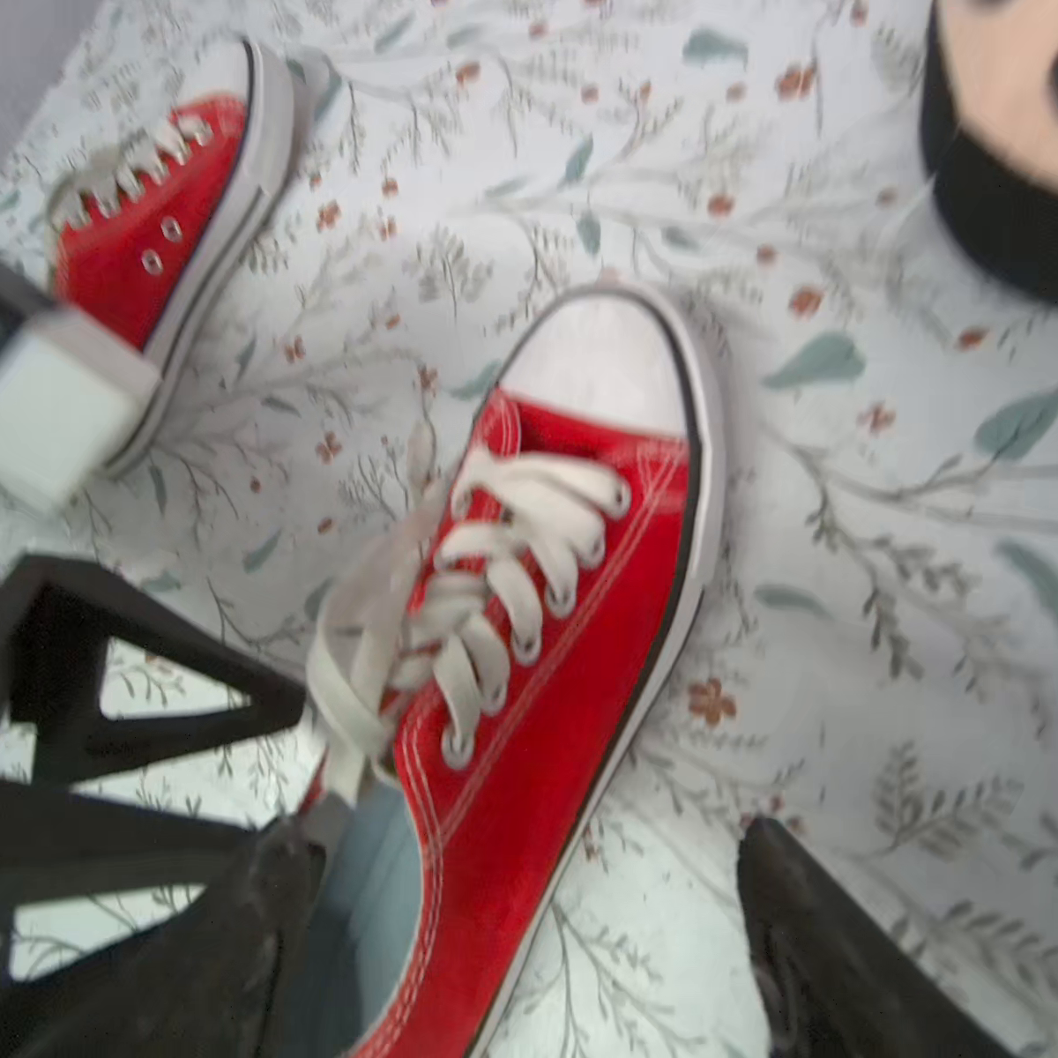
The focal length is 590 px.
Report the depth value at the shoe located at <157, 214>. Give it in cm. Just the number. 29.9
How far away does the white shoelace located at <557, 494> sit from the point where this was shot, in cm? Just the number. 16.6
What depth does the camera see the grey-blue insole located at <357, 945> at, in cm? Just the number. 14.2
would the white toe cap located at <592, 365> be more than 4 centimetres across Yes
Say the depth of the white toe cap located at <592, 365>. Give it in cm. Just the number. 18.7
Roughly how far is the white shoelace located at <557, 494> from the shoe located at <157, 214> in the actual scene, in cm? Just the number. 27.3
